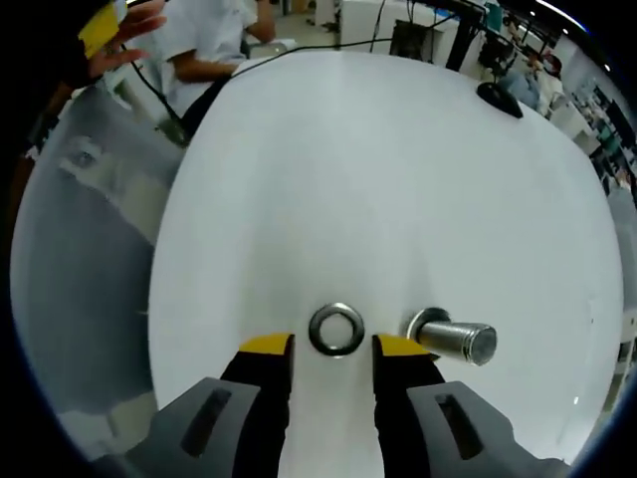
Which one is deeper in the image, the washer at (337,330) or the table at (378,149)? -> The table
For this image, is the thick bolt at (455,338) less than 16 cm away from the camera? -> Yep
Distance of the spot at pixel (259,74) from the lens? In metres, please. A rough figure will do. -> 0.23 m
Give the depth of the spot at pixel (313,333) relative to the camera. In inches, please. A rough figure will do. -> 5 in
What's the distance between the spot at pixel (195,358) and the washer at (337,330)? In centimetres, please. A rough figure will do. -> 11 cm
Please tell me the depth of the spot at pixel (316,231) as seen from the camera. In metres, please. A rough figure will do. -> 0.15 m
